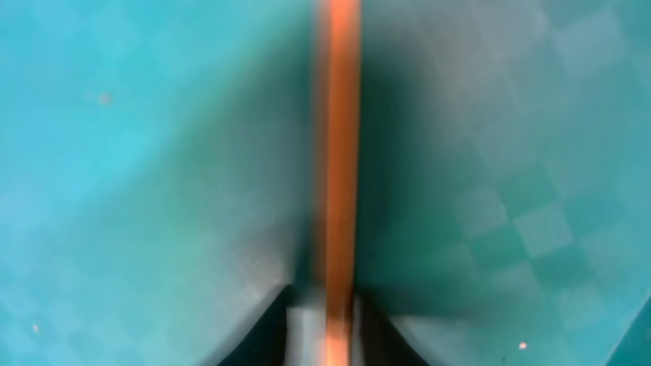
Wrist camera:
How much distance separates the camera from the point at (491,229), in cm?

8.9 cm.

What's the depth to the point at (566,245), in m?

0.087 m.

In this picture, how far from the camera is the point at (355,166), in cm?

8.6 cm.

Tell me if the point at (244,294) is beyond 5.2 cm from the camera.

Yep.

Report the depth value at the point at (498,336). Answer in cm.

9.6 cm.

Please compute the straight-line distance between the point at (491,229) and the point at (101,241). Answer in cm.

11.6 cm.

